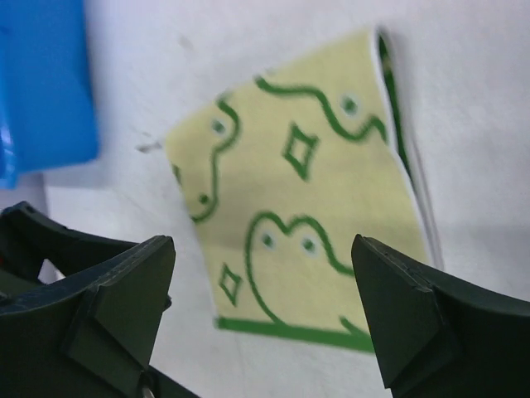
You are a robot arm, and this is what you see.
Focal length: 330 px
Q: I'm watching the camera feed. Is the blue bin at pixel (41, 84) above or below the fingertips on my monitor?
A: above
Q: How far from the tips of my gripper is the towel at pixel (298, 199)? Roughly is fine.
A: 0.15 m
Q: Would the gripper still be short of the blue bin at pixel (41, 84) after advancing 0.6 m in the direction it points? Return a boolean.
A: false
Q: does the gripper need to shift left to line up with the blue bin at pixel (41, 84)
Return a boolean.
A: true
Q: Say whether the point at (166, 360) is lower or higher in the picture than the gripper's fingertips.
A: lower
